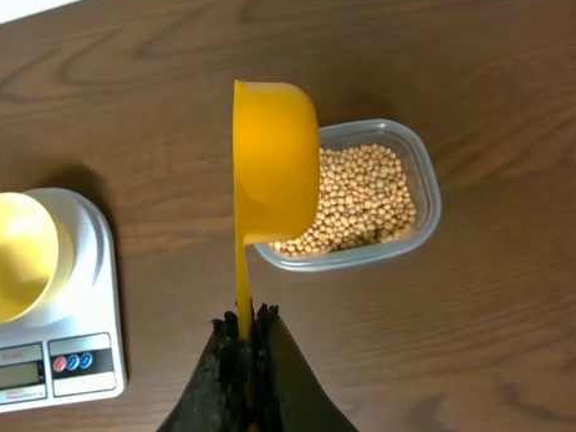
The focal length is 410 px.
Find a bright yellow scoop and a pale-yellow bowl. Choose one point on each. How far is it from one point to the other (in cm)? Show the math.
Bright yellow scoop: at (276, 152), depth: about 10.7 cm
Pale-yellow bowl: at (1, 254), depth: about 40.7 cm
Difference across the image: about 25.7 cm
Depth difference = 40.7 - 10.7 = 30.0 cm
Total distance = sqrt(difference across the image^2 + depth difference^2) = sqrt(25.7^2 + 30.0^2) = 39.5 cm
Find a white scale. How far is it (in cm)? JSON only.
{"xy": [47, 345], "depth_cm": 40.4}
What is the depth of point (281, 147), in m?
0.107
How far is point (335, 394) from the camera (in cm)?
37.0
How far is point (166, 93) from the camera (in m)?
0.475
